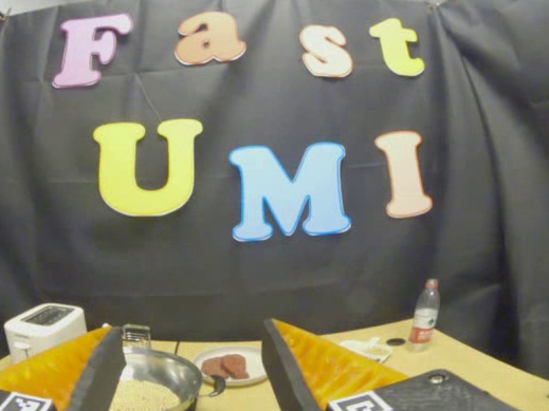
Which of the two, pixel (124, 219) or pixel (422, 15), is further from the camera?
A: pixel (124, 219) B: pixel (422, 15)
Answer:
B: pixel (422, 15)
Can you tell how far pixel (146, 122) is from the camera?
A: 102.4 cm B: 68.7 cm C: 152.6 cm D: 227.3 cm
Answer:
A: 102.4 cm
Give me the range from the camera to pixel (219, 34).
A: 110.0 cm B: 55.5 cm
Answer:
A: 110.0 cm
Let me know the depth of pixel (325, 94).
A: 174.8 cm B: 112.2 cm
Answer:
B: 112.2 cm
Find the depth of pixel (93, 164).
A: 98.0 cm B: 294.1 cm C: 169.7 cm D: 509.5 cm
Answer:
A: 98.0 cm
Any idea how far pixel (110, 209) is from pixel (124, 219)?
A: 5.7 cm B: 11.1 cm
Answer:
A: 5.7 cm
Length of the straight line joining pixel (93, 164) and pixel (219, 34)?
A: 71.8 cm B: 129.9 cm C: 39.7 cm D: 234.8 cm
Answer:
A: 71.8 cm
